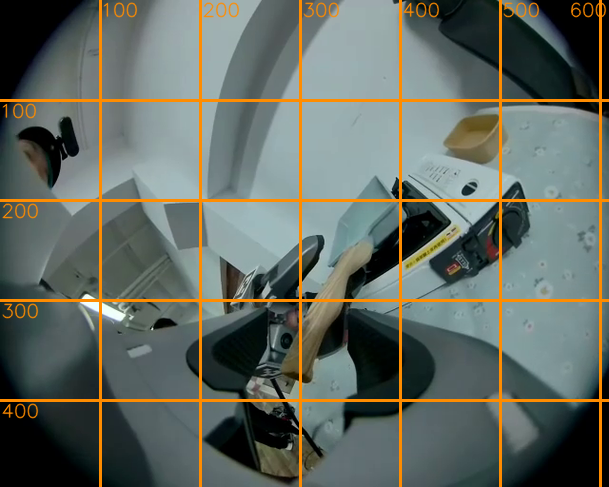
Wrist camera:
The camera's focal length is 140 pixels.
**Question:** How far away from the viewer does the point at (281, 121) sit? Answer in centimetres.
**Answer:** 46

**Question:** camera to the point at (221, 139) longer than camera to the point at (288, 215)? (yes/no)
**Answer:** no

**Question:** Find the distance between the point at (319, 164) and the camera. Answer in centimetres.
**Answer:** 52

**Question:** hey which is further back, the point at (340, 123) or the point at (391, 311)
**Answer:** point at (340, 123)

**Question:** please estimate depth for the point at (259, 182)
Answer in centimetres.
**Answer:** 66

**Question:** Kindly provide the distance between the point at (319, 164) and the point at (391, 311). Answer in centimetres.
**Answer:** 53

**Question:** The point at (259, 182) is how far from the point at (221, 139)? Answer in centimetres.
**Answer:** 26

